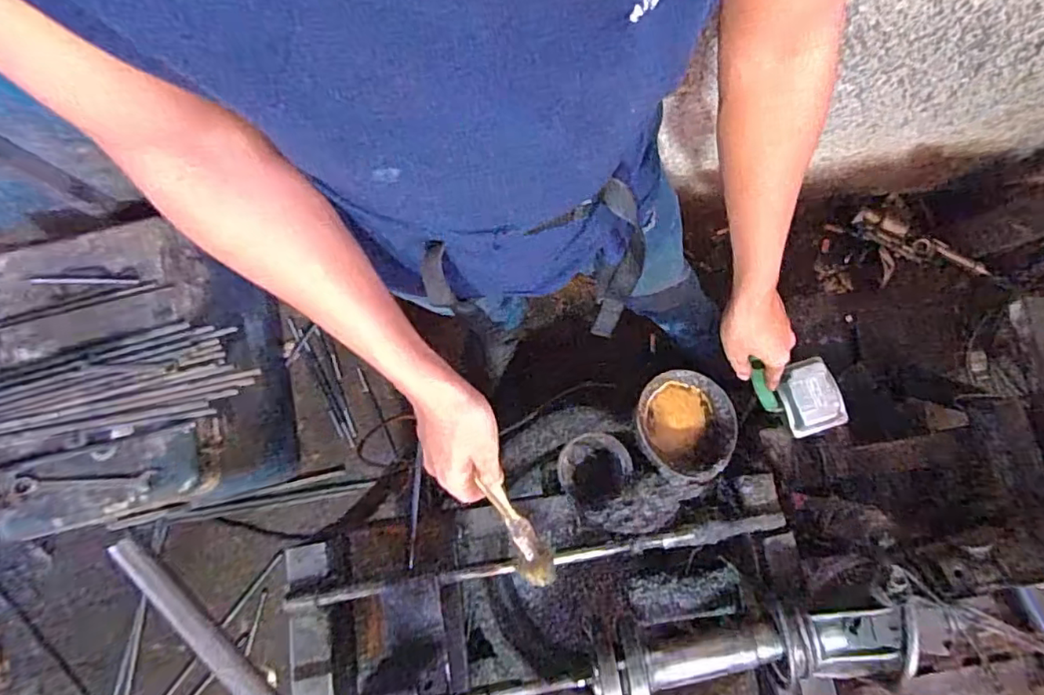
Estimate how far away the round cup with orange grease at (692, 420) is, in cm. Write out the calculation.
Edge pixels: (686, 369), (686, 482)
Real size ~ 13.5 cm
Size in pixels = 482 - 369 = 113 px
Focal length ~ 580 px
Depth = focal length * real size / size in pixels = 580 * 13.5 / 113 = 69.3 cm
